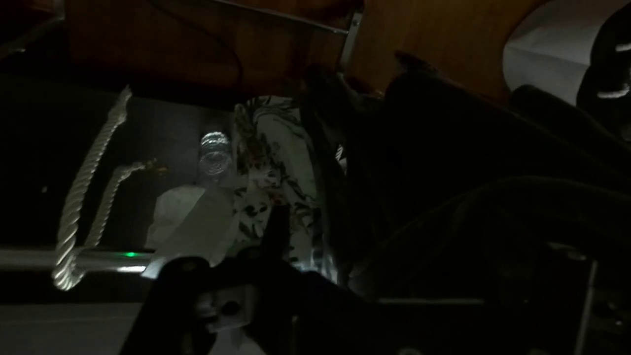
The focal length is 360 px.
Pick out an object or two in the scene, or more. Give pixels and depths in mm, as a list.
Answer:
- floral pillowcase [301,148]: 567 mm

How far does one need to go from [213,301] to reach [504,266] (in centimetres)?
11.1

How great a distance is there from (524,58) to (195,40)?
981 millimetres

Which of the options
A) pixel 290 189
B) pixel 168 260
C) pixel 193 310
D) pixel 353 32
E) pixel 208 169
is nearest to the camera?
pixel 193 310

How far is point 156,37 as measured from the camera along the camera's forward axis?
102.3cm

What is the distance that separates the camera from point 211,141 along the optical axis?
0.770 metres

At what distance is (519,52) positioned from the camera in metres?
1.115

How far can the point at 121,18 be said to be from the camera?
0.978 metres

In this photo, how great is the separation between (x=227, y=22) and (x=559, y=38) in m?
0.908

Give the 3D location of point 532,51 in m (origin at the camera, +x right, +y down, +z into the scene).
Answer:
(0.627, -0.375, 1.063)

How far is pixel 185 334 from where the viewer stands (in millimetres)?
83

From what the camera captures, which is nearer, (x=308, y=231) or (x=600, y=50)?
(x=308, y=231)

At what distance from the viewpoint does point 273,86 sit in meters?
1.167

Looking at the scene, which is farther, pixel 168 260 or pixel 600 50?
pixel 600 50

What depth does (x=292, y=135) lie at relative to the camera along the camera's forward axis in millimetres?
582

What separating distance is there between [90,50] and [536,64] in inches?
49.58

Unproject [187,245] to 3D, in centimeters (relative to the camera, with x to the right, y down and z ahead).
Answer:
(-13.7, 7.0, 37.9)

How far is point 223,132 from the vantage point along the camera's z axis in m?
0.768
